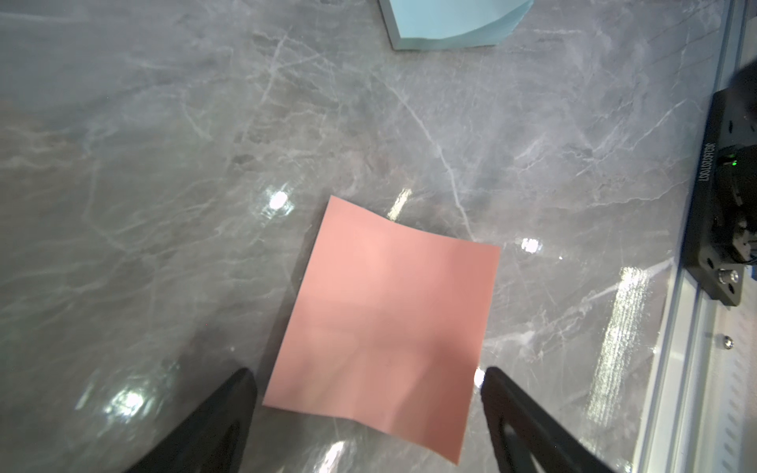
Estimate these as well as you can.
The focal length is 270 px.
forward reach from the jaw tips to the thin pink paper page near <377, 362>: 1.4 cm
